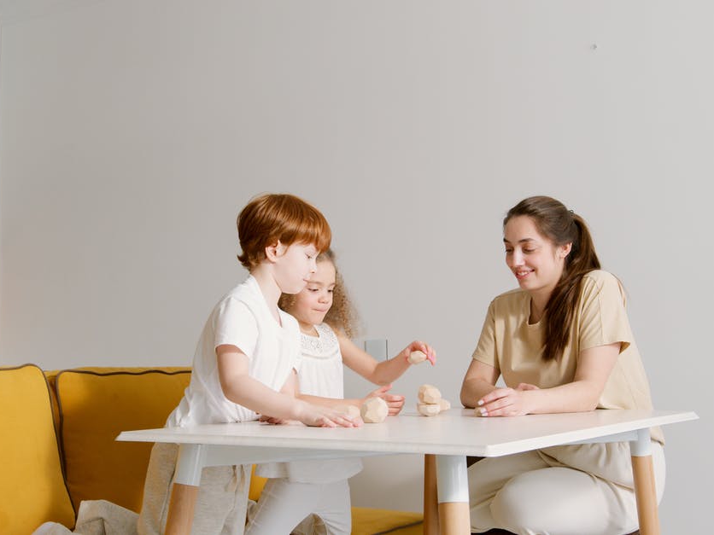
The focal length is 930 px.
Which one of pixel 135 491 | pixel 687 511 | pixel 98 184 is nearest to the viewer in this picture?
pixel 135 491

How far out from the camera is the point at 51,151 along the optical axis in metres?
4.60

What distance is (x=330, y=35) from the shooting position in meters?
3.77

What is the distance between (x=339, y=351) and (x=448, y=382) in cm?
92

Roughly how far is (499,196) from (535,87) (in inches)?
15.7

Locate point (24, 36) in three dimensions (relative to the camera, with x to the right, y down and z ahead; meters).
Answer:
(-1.73, -1.20, 4.74)

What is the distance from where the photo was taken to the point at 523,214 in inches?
89.7

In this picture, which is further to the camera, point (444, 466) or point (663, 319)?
point (663, 319)

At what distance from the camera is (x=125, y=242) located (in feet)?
14.2

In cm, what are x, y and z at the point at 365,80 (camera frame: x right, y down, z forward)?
(3, -74, 366)

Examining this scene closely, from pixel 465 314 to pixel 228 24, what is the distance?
1725 mm

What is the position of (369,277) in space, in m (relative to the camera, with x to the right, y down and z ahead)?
(0.05, 0.04, 3.57)

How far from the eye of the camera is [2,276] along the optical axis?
4733mm

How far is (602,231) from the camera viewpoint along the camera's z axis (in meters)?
3.11

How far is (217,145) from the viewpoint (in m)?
4.04

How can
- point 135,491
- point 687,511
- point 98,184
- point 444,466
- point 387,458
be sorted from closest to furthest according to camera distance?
point 444,466, point 135,491, point 687,511, point 387,458, point 98,184

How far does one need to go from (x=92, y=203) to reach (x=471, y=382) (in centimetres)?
268

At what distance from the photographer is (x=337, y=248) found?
364 cm

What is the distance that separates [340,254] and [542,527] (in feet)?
5.97

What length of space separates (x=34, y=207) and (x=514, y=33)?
2.61 m

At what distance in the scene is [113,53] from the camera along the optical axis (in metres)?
4.43

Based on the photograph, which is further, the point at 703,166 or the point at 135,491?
the point at 703,166

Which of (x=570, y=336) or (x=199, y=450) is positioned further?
(x=570, y=336)
